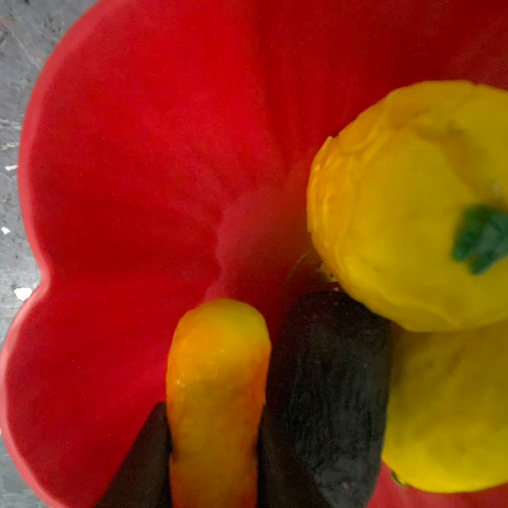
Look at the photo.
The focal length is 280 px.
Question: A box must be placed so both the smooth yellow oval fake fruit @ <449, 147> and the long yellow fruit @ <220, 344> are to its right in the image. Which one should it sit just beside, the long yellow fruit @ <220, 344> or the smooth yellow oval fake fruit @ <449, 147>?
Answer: the long yellow fruit

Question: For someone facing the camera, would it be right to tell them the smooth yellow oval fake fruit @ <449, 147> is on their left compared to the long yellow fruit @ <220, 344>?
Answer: yes

